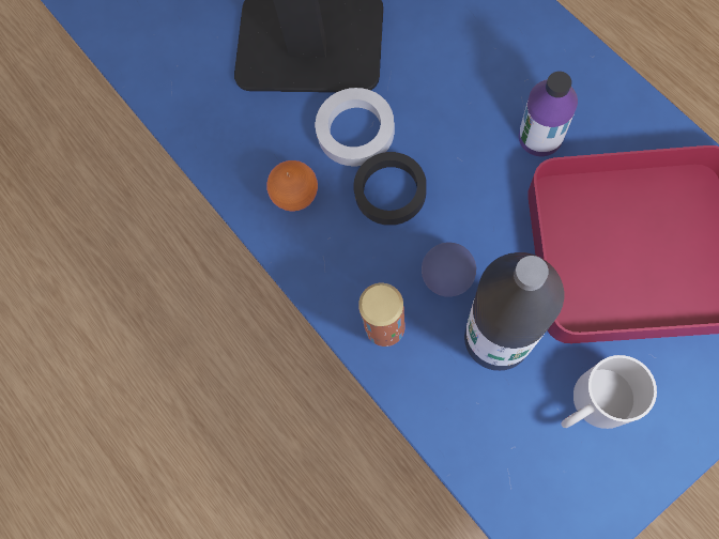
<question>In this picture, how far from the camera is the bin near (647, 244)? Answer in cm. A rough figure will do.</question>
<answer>102 cm</answer>
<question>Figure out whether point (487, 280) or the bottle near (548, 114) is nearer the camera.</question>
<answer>Point (487, 280)</answer>
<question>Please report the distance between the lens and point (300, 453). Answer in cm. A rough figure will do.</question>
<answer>168 cm</answer>
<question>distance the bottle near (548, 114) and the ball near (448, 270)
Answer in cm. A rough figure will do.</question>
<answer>24 cm</answer>
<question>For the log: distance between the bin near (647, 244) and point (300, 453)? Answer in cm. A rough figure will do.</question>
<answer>95 cm</answer>
